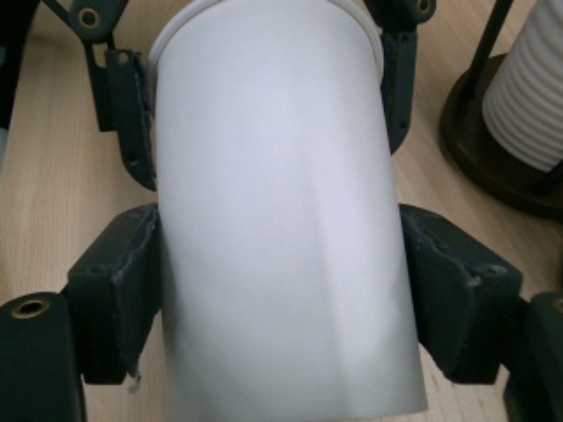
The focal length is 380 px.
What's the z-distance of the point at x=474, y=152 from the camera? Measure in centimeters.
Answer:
approximately 20.1 centimeters
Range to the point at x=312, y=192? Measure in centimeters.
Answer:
approximately 7.3 centimeters
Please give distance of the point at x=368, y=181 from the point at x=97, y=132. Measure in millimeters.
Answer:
approximately 212 millimeters
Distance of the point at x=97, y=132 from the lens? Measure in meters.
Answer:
approximately 0.236 meters
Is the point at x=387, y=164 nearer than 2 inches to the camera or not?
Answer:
no
